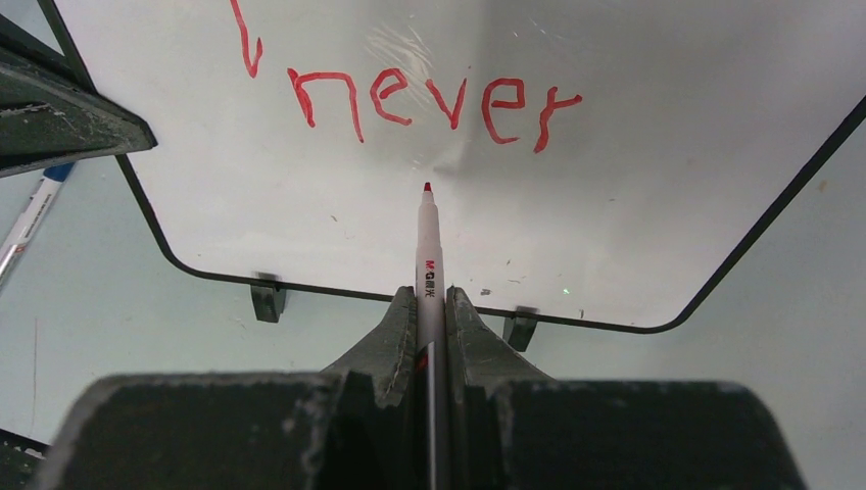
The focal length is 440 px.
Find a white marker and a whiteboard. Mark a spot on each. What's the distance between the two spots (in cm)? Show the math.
White marker: at (428, 255), depth ≈ 15.0 cm
Whiteboard: at (621, 123), depth ≈ 16.4 cm
Difference in the image plane ≈ 8.8 cm
Depth difference = 16.4 - 15.0 = 1.4 cm
Total distance = √(difference in the image plane² + depth difference²) = √(8.8² + 1.4²) = 8.9 cm
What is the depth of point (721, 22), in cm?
13.6
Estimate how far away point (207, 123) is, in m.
0.192
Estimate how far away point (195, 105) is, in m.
0.186
